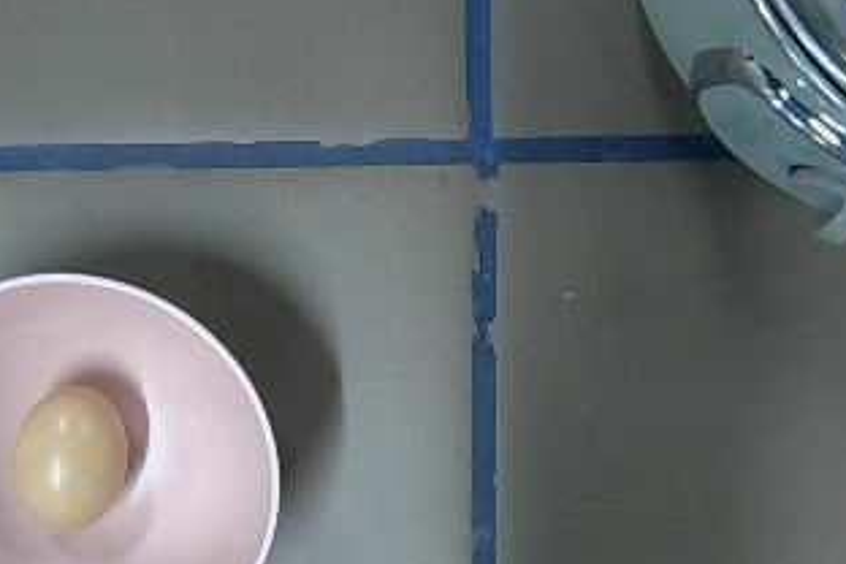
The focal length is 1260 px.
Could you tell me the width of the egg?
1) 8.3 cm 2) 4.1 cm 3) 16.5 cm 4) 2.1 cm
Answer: 2) 4.1 cm
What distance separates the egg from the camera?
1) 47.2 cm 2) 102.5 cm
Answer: 1) 47.2 cm
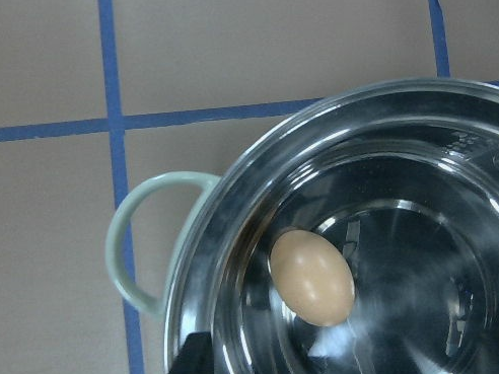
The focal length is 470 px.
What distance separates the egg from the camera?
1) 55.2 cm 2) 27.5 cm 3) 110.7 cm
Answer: 2) 27.5 cm
